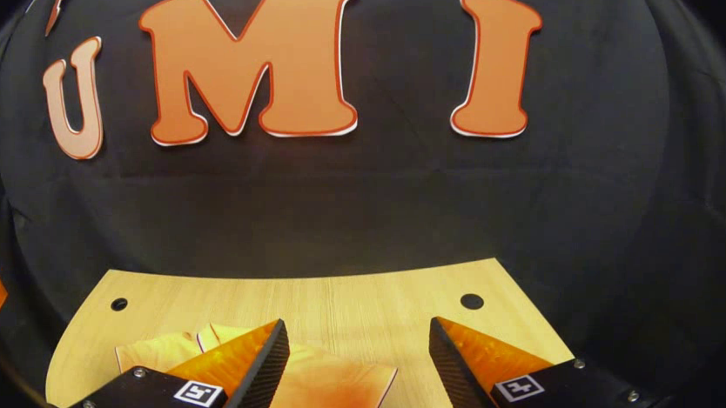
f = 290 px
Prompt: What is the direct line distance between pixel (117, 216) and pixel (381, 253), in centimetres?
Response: ~62.3 cm

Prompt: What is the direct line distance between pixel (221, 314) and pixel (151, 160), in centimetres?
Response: ~37.6 cm

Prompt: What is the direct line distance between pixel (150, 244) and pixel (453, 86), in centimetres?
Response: ~72.9 cm

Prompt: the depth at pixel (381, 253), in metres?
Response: It's 0.591 m away.

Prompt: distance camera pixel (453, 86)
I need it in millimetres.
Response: The depth is 379 mm.

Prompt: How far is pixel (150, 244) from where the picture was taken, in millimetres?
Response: About 515 mm.

